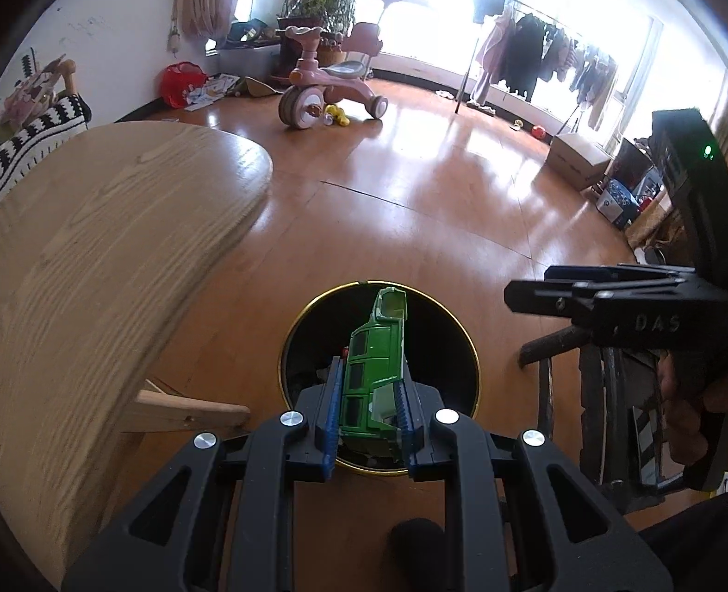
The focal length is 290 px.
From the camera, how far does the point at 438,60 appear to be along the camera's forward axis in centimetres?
207.8

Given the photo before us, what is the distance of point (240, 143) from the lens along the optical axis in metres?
0.207

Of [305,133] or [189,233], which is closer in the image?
[189,233]

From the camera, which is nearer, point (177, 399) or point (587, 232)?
point (177, 399)

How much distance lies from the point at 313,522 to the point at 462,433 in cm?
48.3

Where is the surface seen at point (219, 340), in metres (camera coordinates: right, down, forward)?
(-0.309, 0.096, 0.546)

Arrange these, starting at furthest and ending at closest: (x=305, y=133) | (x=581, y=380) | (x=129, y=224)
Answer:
(x=305, y=133) > (x=581, y=380) > (x=129, y=224)

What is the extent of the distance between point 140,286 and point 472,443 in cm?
16.0

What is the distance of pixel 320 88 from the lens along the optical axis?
1.097 meters

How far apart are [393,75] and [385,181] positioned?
227.7 centimetres

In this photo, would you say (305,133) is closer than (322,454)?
No

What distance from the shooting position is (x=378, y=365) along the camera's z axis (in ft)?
0.357

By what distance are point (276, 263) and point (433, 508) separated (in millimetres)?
659

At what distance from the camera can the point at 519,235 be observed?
973mm

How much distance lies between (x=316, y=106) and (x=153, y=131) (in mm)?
1064

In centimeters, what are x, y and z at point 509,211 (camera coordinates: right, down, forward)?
(62.8, -36.3, 107.2)

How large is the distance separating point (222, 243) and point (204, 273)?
2.0 cm

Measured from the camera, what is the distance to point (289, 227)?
774 mm

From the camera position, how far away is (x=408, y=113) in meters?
1.627

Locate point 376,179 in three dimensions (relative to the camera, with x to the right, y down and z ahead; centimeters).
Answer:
(4.8, -43.2, 99.9)

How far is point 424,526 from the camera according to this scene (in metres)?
0.357

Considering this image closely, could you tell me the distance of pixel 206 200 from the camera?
15.7cm

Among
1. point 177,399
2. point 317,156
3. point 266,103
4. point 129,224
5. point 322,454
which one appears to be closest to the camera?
point 322,454
